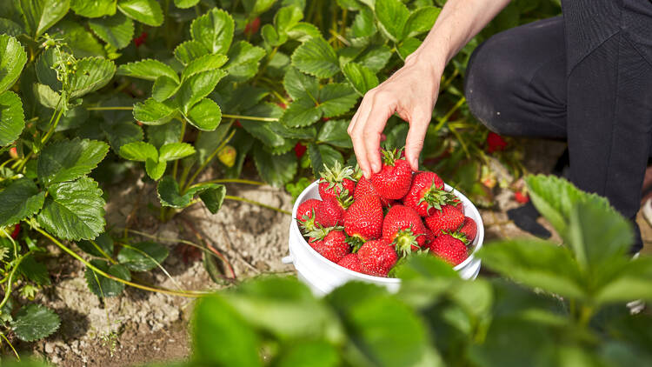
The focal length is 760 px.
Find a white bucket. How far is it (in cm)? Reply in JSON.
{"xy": [342, 275], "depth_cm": 78.8}
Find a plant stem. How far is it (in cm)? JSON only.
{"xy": [116, 277], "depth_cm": 95.3}
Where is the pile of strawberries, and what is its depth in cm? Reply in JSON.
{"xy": [385, 217], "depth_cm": 84.6}
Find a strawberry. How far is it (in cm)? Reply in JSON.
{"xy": [428, 194], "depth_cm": 86.2}
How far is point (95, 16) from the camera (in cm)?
96.9
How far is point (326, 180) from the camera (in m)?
0.89
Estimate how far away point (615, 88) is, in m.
0.88
